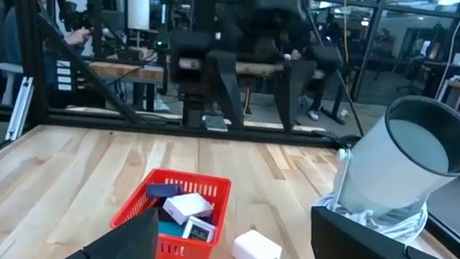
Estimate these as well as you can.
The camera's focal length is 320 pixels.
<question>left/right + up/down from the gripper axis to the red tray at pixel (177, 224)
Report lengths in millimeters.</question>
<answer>Left: 52 mm and down: 143 mm.</answer>
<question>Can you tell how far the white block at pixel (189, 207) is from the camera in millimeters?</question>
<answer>Roughly 388 mm.</answer>
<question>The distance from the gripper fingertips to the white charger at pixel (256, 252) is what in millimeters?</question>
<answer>Roughly 256 mm.</answer>
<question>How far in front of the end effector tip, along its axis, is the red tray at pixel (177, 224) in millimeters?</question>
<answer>Roughly 244 mm.</answer>
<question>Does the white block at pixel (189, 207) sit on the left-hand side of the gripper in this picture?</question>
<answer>Yes.</answer>
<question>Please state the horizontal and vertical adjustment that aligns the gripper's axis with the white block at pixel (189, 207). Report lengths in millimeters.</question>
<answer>Left: 38 mm and down: 122 mm.</answer>
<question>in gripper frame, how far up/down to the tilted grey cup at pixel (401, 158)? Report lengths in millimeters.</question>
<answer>Down: 50 mm.</answer>
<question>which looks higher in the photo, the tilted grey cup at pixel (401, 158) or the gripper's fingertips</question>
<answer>The tilted grey cup at pixel (401, 158).</answer>
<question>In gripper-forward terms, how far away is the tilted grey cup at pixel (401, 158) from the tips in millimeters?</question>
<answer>Roughly 222 mm.</answer>
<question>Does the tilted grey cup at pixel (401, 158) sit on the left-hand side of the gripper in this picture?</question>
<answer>No.</answer>
